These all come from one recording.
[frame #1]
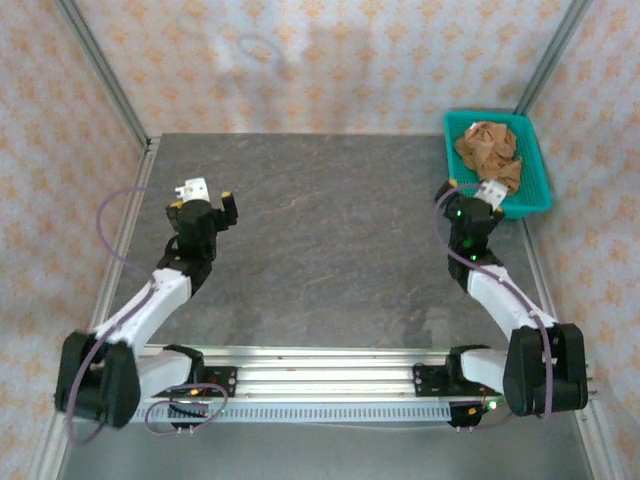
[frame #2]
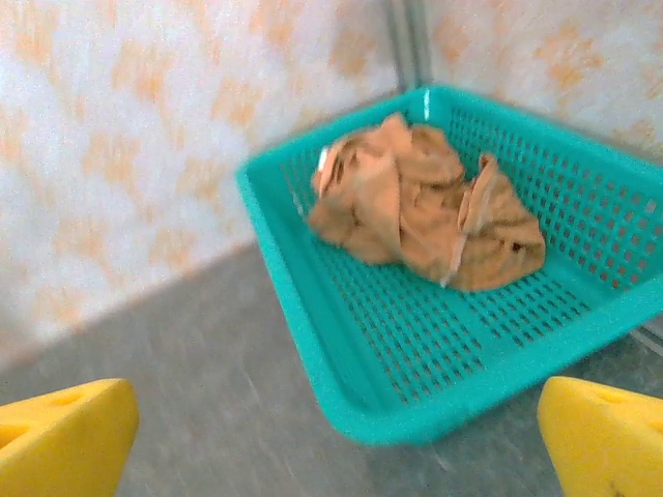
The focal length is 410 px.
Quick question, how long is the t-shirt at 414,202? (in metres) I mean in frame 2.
approximately 0.234 metres
